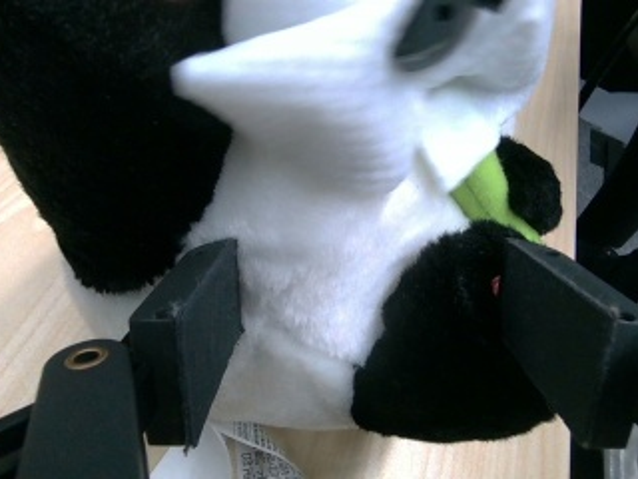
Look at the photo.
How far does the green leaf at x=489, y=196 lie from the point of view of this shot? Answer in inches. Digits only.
4.8
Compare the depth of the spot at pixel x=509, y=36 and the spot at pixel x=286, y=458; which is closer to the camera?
spot at pixel x=509, y=36
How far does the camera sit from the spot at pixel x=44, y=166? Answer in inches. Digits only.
3.5
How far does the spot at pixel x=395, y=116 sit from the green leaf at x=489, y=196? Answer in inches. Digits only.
1.8
